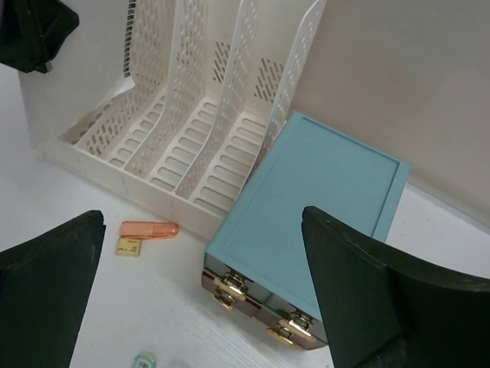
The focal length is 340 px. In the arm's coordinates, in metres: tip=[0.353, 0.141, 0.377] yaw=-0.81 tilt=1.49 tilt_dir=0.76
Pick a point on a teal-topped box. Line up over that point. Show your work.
Teal-topped box: pixel (256, 270)
Spot straight below the gripper: (192, 346)
Error right in the image ≈ 0.061 m
Error up in the image ≈ 0.047 m
Image right, in the arm's axes = (cos(yaw), sin(yaw)) = (cos(-0.81), sin(-0.81)) = (0.689, -0.724)
Image up, in the arm's axes = (-sin(yaw), cos(yaw)) = (0.724, 0.689)
Move = error right × image right + error up × image up = 0.061 × (0.689, -0.724) + 0.047 × (0.724, 0.689) = (0.076, -0.012) m
New position = tip + move = (0.353, 0.141) + (0.076, -0.012) = (0.429, 0.129) m
Length of the move = √(0.076² + (-0.012)²) = 0.077 m
Already lined up (within 0.02 m)? 0.077 ≥ 0.02, so no
